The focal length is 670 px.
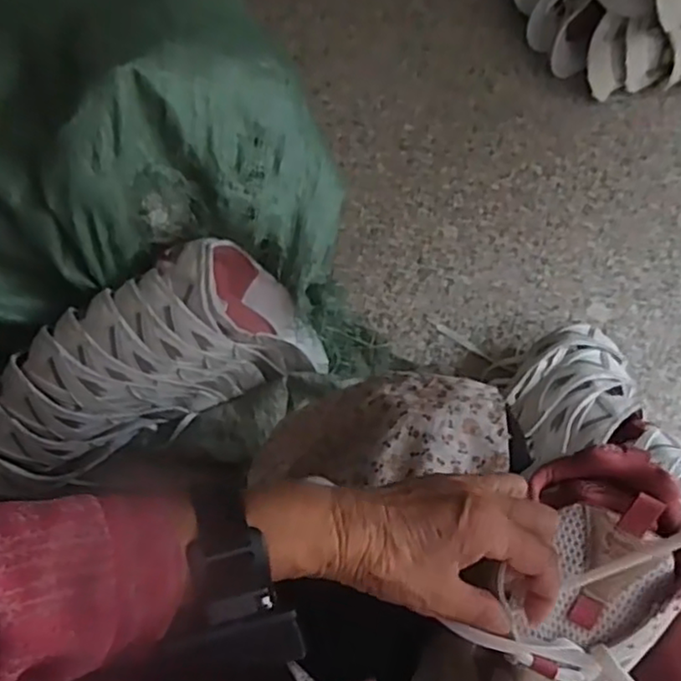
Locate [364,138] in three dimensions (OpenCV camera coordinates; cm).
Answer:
(3.9, -31.2, 118.4)

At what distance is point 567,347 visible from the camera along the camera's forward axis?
2.793 ft

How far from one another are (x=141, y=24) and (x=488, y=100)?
620 mm

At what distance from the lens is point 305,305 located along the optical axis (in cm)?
94.2

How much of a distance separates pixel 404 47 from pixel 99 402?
858mm

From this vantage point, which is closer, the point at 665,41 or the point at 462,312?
the point at 462,312

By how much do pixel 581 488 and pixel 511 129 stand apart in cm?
90.8

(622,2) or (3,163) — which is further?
(622,2)

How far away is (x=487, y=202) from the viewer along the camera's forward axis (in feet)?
3.678

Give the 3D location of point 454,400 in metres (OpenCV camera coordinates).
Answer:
(0.078, 0.044, 0.456)

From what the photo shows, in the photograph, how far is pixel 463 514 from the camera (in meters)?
0.321

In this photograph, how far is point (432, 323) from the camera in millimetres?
1004

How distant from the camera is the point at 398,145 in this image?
3.870ft

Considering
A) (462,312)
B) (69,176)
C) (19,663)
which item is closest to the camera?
(19,663)

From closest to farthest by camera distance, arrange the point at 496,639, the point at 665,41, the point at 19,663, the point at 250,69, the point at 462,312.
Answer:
the point at 19,663, the point at 496,639, the point at 250,69, the point at 462,312, the point at 665,41

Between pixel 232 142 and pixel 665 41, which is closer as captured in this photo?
pixel 232 142

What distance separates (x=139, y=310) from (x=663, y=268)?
77.0cm

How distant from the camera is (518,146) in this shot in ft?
3.866

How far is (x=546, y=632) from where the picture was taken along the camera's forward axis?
1.170ft

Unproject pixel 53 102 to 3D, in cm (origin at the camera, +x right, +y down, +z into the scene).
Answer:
(-32.3, -25.5, 82.3)

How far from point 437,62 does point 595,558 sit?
42.79 inches

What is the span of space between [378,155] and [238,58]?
364 mm

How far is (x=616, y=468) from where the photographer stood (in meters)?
0.399
